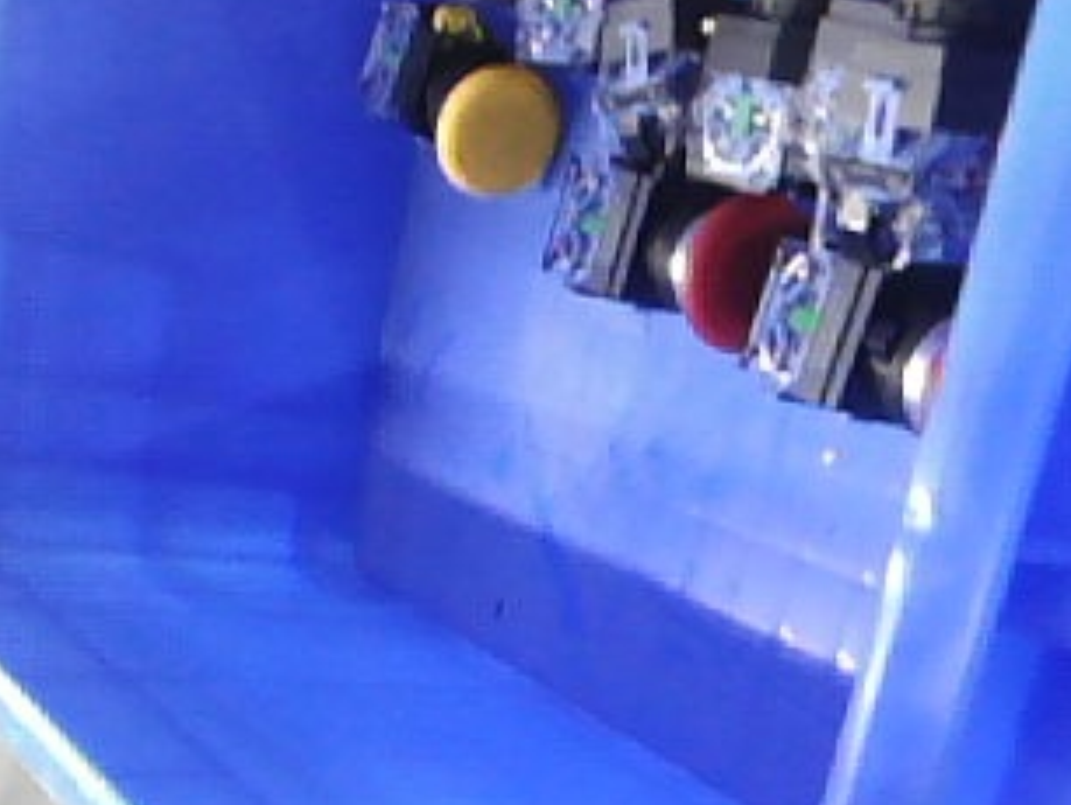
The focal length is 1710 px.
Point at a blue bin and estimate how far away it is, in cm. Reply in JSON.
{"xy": [463, 645], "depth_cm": 54.7}
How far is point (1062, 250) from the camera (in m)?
0.169
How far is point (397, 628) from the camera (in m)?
0.553
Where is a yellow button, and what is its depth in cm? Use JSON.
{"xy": [502, 113], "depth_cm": 50.5}
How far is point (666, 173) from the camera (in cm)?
43.5
